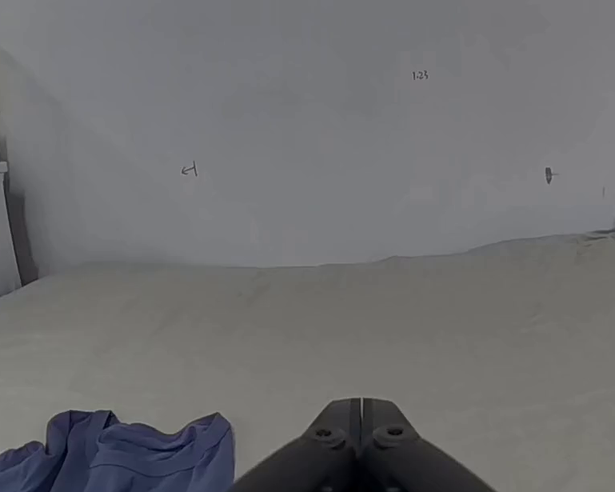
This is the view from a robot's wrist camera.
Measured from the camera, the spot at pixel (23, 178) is 1317 millimetres away.
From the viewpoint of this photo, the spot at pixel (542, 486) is 331 millimetres away.
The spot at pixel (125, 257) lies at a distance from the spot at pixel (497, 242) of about 1071 millimetres.
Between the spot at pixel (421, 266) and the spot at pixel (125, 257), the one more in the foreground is the spot at pixel (421, 266).
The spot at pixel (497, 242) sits 1128 millimetres from the camera.
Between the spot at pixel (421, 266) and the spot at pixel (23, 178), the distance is 1270 millimetres.
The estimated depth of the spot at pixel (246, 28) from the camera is 1114 millimetres.
